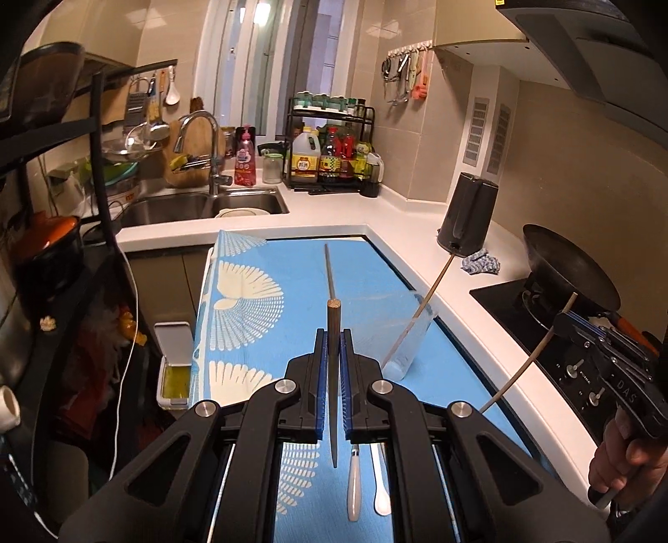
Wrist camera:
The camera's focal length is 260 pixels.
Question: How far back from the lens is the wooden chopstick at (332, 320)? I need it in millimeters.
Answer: 117 millimeters

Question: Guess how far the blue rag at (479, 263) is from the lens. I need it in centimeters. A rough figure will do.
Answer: 66 centimeters

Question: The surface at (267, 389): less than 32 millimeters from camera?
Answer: no

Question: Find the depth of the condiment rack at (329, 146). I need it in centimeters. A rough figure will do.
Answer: 104 centimeters

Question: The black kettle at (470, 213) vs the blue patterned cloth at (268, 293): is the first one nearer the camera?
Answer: no

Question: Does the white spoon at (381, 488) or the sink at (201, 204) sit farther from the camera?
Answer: the sink

